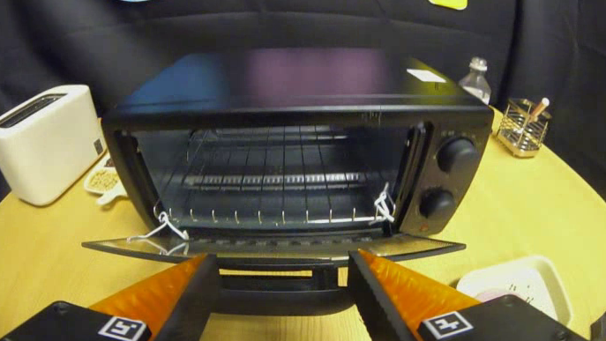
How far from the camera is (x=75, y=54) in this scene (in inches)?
21.61

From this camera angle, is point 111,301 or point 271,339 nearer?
point 111,301

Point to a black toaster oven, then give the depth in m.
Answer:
[290,104], 0.204 m

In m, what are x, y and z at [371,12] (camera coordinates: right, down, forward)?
(0.196, -0.480, 0.654)

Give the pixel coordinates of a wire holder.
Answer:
[523, 129]

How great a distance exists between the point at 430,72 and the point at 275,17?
51.5cm

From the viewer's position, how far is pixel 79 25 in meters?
0.503

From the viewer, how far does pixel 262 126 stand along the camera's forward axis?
0.204m

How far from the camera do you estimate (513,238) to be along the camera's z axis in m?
0.302

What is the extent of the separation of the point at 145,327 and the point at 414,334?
3.31 inches

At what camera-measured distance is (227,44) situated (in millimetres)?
649

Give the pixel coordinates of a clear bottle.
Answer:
(476,78)

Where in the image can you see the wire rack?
[273, 179]

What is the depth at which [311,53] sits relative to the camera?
0.345 metres

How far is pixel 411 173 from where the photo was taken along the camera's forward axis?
25.1 cm

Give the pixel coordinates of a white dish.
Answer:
[515, 282]

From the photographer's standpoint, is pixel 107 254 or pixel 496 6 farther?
pixel 496 6

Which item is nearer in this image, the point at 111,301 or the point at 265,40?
the point at 111,301

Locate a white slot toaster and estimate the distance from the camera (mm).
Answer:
(47, 143), 319 mm

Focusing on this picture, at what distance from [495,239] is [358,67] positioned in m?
0.304

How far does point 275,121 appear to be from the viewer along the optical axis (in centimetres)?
20.1

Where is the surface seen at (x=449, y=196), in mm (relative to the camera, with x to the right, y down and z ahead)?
(145, 32, 261)

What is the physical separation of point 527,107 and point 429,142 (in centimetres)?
44.1
